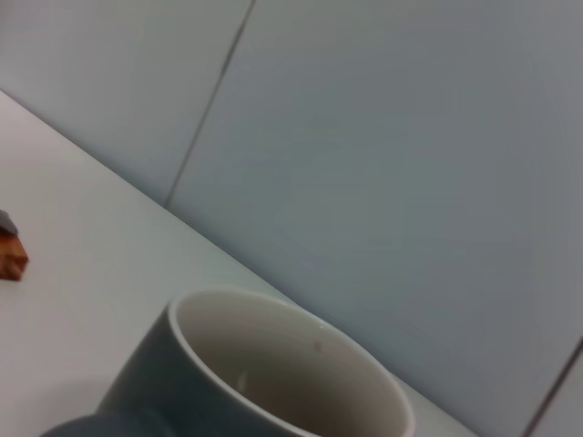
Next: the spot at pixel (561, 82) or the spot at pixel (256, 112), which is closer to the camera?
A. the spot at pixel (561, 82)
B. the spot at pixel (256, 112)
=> A
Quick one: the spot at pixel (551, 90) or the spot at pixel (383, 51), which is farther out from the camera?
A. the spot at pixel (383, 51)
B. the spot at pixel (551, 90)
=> A
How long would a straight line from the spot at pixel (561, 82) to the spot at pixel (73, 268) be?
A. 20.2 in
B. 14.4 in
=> B
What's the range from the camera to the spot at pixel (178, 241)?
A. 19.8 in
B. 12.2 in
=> A
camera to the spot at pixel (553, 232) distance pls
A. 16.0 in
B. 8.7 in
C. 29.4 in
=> A
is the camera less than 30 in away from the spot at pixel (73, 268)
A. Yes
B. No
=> A
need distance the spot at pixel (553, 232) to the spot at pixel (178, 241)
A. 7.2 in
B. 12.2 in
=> B
